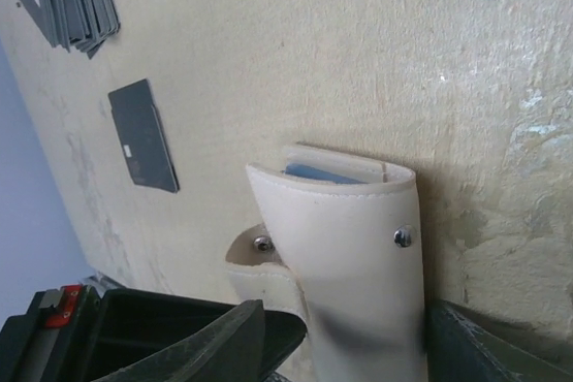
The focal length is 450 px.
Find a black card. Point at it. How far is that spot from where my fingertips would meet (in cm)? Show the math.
Where the fingertips would meet: pixel (342, 314), depth ≈ 14.8 cm
Black card: pixel (134, 112), depth ≈ 29.5 cm
Forward = object depth - fingertip depth = 29.5 - 14.8 = 14.7 cm
Right of the fingertips ≈ -13.9 cm
Down from the fingertips ≈ -10.7 cm
Straight-line distance = sqrt(forward^2 + right^2 + down^2) = sqrt(14.7^2 + (-13.9)^2 + (-10.7)^2) = 22.9 cm
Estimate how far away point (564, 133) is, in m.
0.10
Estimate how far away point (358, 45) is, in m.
0.14
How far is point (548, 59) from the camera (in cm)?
9.9
